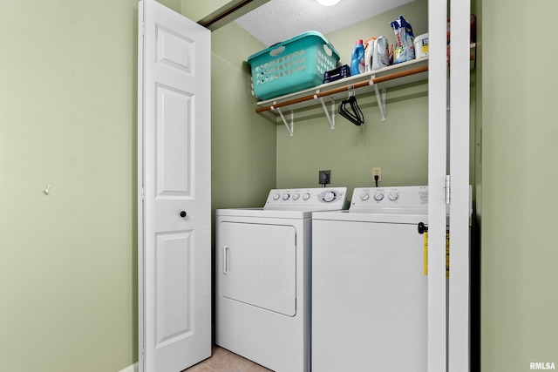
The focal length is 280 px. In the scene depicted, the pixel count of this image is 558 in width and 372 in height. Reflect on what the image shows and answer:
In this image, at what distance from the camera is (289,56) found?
7.21 feet

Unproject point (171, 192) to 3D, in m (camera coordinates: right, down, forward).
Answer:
(-0.65, 0.04, 1.67)

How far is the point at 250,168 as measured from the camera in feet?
8.20

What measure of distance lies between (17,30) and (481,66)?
6.35 ft

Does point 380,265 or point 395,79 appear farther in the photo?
point 395,79

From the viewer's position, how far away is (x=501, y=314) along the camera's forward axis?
876 millimetres

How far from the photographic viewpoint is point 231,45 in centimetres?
236

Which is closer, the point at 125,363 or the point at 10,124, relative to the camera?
the point at 10,124

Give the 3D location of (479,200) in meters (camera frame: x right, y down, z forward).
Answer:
(0.81, 0.06, 1.12)

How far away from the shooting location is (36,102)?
1274mm

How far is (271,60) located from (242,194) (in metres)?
1.15

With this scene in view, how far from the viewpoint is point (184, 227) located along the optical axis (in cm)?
173

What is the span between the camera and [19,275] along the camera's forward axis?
1.22m

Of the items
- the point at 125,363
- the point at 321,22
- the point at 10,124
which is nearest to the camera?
the point at 10,124

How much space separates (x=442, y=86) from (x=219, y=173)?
1.65 meters

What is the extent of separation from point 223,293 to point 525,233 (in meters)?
1.72

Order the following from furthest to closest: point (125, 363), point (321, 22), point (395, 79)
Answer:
point (321, 22) > point (395, 79) > point (125, 363)

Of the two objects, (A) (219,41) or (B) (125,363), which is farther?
(A) (219,41)

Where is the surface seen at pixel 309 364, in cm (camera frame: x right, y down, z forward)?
(18, 106, 164)

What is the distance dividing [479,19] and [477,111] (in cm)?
39

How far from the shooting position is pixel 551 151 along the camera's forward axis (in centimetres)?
75

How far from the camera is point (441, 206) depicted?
916 mm

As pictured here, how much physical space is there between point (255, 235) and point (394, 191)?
0.96 meters
